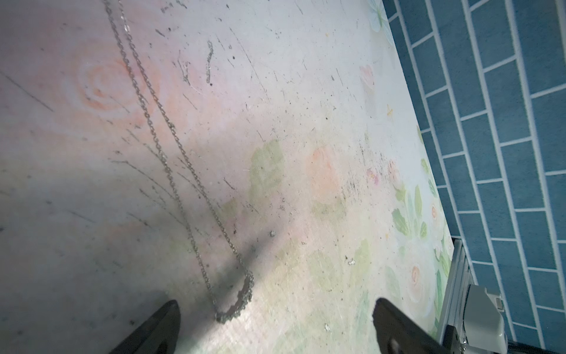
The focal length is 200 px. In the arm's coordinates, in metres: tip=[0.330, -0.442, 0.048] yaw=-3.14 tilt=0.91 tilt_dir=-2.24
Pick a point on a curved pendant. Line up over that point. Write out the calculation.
Curved pendant: at (248, 291)
Where the gripper would land: (243, 287)
Error right in the image ≈ 0.004 m
Error up in the image ≈ -0.002 m
Image right, in the arm's axes = (cos(yaw), sin(yaw)) = (cos(-3.14), sin(-3.14)) = (-1.000, -0.002)
Image up, in the arm's axes = (-sin(yaw), cos(yaw)) = (0.002, -1.000)
Move = error right * image right + error up * image up = 0.004 * (-1.000, -0.002) + (-0.002) * (0.002, -1.000) = (-0.004, 0.002) m
Target = tip + move = (0.330, -0.442) + (-0.004, 0.002) = (0.326, -0.440) m
Distance to move = sqrt((-0.004)^2 + 0.002^2) = 0.004 m
Already lined up (within 0.02 m)? 0.004 < 0.02, so yes
